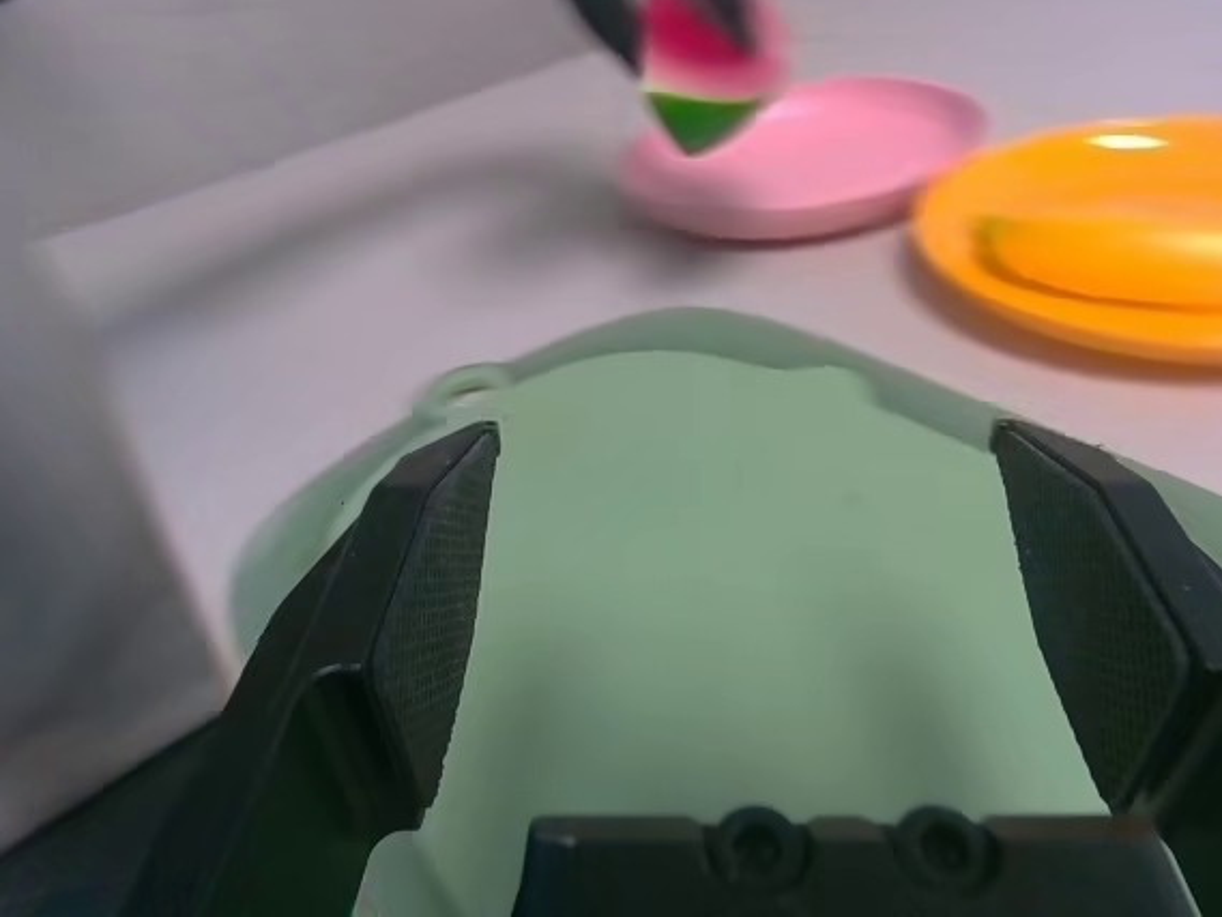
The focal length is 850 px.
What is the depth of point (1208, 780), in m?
0.08
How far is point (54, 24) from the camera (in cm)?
84.0
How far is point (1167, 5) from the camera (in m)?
0.54
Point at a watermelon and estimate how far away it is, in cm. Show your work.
Position in the image: (709, 84)
Endpoints: (642, 34), (781, 39)
Span in pixels = √((781 - 642)² + (39 - 34)²) = 139 px
Real span ≈ 5.3 cm
Distance from the camera = focal length · real span / span in pixels = 850 · 5.3 / 139 = 32.4 cm
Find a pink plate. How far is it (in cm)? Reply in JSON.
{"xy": [838, 155], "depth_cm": 43.2}
